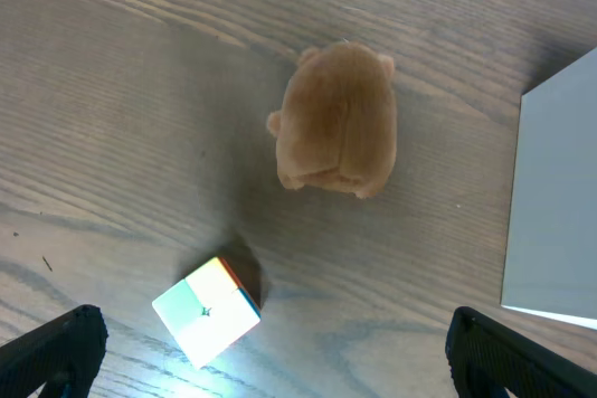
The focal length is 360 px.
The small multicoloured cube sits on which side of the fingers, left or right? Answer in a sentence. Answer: Measured against the claw, the small multicoloured cube lies left.
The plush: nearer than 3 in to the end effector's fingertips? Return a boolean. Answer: False
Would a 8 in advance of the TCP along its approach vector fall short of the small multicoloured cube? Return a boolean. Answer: False
